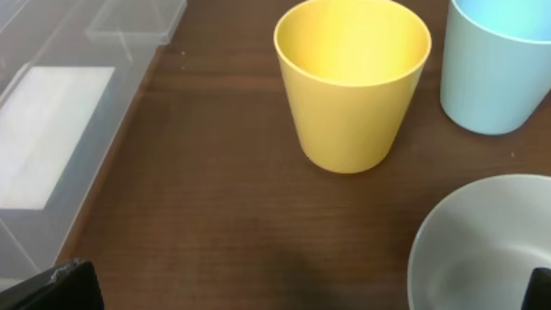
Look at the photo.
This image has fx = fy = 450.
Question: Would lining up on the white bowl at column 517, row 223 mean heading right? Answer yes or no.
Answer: yes

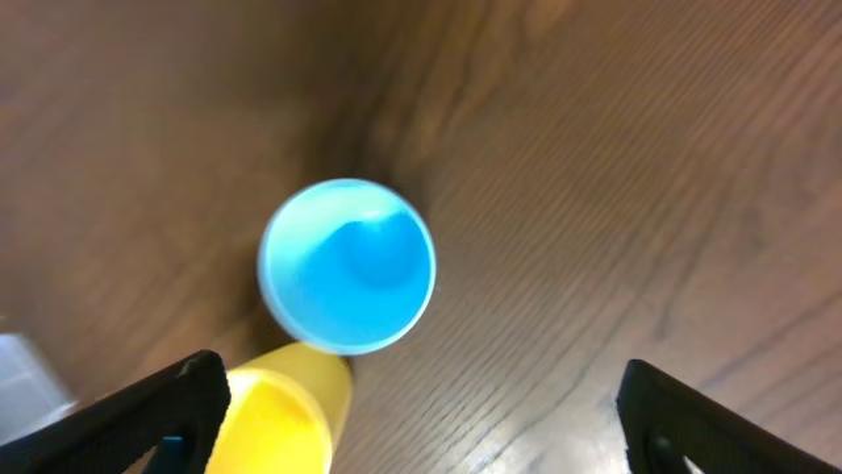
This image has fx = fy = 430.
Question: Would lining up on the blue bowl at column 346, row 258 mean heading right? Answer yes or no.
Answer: no

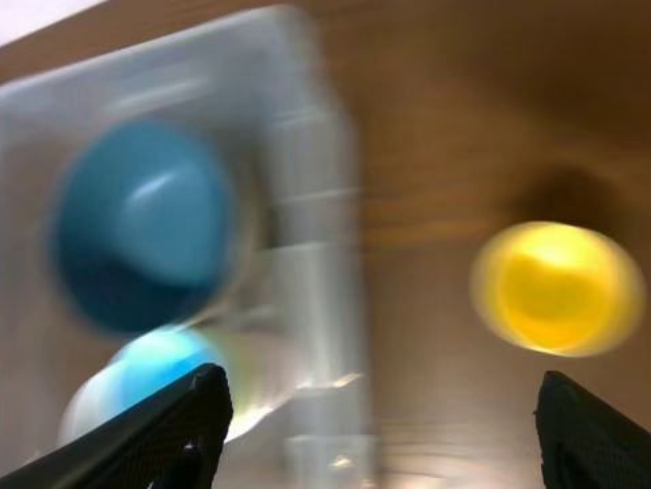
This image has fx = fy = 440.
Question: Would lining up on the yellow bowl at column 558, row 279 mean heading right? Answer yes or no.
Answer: yes

